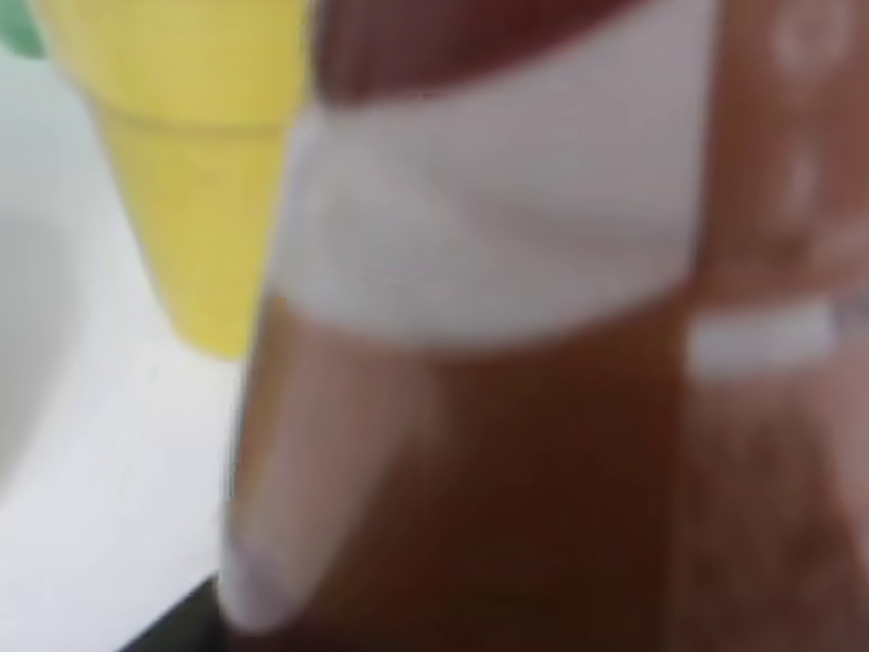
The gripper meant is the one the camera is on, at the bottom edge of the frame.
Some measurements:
Input: Compute the distance along the gripper's forward axis from the finger tips to the cup at pixel (183, 47). In cm, please. Format: JSON
Output: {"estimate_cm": 5.5}
Input: For the cup at pixel (183, 47), give the up-or-down offset from the gripper's boresight in the wrist image. In cm, please. Format: JSON Use signs: + is up.
Output: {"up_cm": 6.1}
Input: Exercise: find the lateral displacement from the fingertips to the cup at pixel (183, 47). In cm, please. Format: JSON Count right as positive.
Output: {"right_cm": -5.0}
